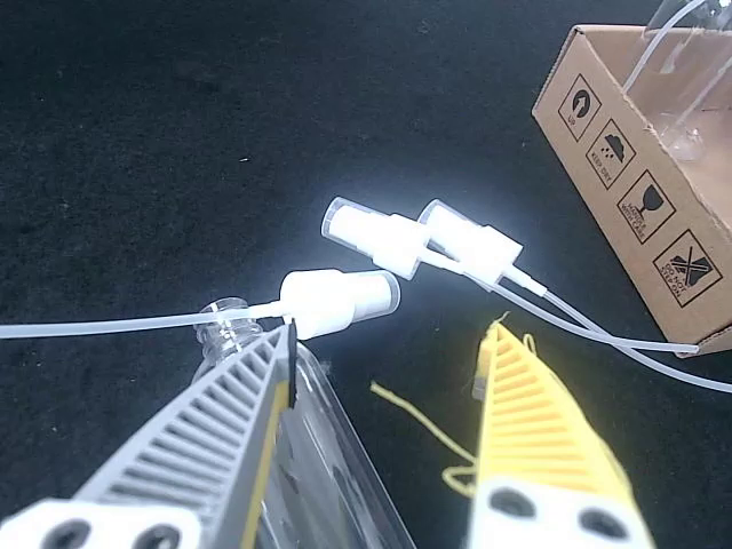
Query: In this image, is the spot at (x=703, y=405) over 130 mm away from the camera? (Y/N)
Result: Y
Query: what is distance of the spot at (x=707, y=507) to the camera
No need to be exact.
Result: 178 mm
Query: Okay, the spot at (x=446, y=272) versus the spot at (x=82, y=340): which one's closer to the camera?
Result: the spot at (x=82, y=340)
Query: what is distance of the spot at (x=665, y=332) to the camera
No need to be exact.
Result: 217 mm
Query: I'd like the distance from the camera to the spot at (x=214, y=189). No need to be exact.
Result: 235 mm
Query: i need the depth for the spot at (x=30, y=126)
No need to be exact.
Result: 245 mm
